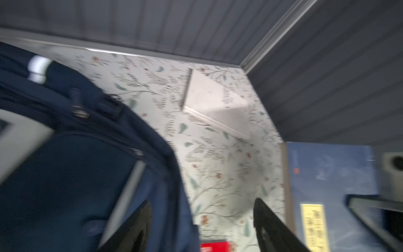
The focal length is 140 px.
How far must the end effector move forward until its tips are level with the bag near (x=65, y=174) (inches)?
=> 2.6
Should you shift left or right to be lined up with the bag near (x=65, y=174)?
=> left
